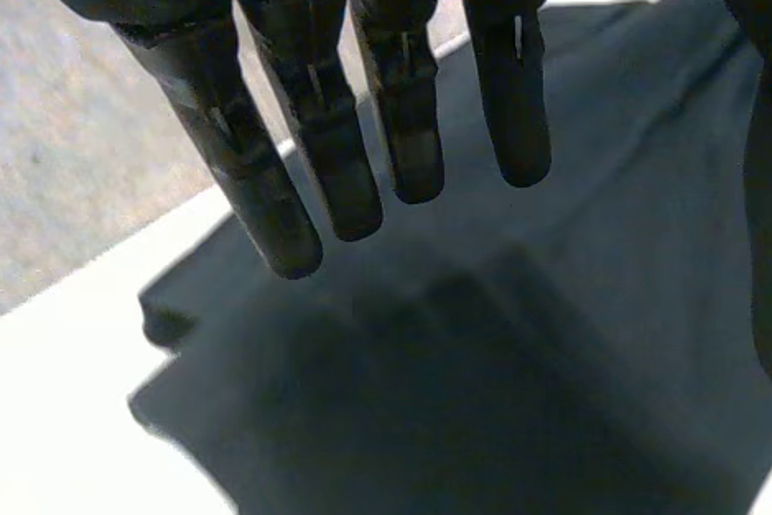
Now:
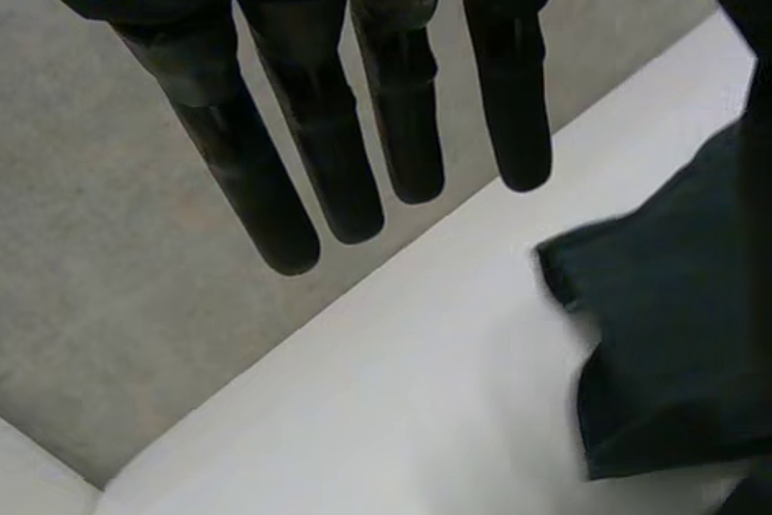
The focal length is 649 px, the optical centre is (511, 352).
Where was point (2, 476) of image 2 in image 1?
out of view
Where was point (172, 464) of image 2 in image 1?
out of view
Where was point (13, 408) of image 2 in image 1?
out of view
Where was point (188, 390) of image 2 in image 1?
out of view
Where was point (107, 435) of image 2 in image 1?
out of view
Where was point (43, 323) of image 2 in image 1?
out of view
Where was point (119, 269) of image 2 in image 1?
out of view
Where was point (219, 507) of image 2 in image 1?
out of view
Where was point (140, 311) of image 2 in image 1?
out of view
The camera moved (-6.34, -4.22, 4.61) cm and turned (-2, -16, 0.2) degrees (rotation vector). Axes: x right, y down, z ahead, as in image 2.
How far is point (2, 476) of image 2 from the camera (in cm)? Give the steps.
Same point in image 1: out of view, so can't triangulate
Depth ≈ 55.5 cm
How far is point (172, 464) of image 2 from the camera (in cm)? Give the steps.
Same point in image 1: out of view, so can't triangulate
Depth ≈ 58.4 cm
